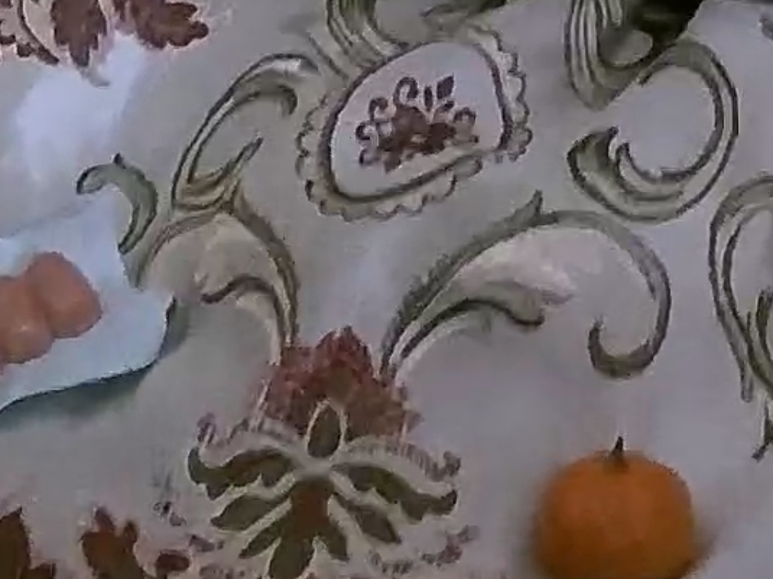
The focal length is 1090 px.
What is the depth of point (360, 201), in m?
0.291
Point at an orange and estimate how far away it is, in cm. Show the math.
Pixel: (611, 523)
Edges: (531, 563), (690, 494)
Size in the image = √((690 − 531)² + (563 − 494)²) = 173 px
Actual size ≈ 4.0 cm
Distance from the camera = focal length × actual size ÷ size in the image = 1090 × 4.0 ÷ 173 = 25.2 cm
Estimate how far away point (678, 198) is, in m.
0.288
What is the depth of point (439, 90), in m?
0.321
